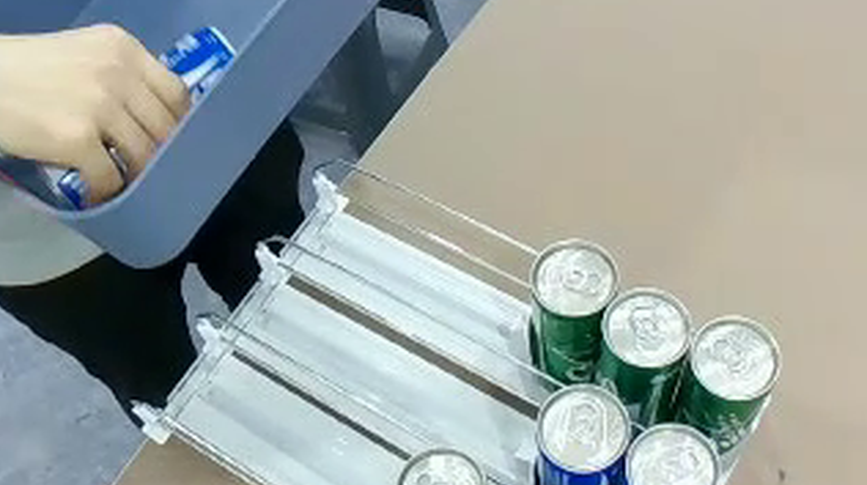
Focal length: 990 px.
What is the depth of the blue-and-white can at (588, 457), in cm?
53.6
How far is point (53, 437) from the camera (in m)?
1.769
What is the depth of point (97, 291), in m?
0.868
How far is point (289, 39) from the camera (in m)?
0.547
